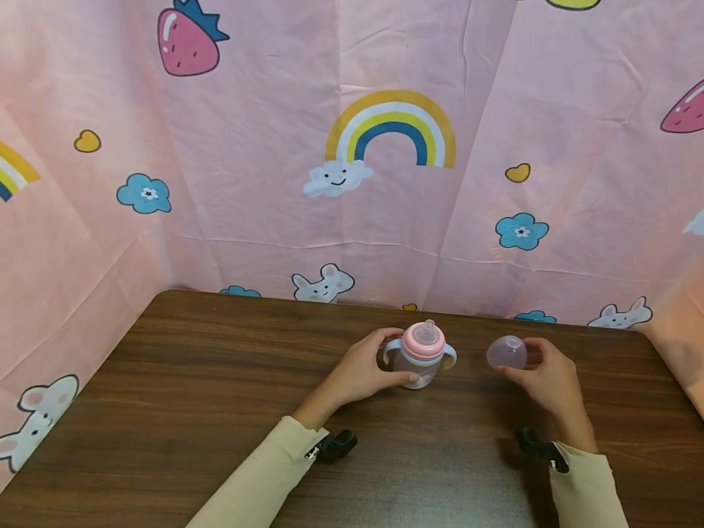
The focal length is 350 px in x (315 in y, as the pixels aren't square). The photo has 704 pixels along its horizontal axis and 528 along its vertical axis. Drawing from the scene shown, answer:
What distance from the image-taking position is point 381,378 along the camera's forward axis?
0.48 m

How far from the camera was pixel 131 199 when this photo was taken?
2.014 ft

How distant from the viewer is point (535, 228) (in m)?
0.54

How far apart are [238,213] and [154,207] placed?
6.25 inches

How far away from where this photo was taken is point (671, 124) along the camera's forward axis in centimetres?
40.6

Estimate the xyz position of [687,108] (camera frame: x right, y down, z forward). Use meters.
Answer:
(0.410, -0.212, 0.390)

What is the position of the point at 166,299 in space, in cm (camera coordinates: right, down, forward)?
(-36.3, 7.7, 74.1)

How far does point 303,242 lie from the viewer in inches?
24.04

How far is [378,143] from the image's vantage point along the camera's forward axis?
1.627 ft

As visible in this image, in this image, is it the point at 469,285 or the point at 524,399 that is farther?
the point at 469,285

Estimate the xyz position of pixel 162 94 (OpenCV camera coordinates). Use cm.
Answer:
(-24.3, -24.3, 48.2)

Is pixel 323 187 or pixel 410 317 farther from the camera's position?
pixel 410 317

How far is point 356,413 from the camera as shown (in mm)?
553

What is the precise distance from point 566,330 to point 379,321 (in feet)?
1.29

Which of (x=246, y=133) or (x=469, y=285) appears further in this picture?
(x=469, y=285)

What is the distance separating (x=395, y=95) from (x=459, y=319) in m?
0.48

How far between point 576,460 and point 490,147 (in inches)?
17.76

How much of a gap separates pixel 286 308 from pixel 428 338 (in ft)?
1.07

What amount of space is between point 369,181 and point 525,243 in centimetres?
28.1

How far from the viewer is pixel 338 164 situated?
50.3 cm

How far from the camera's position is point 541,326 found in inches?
27.46
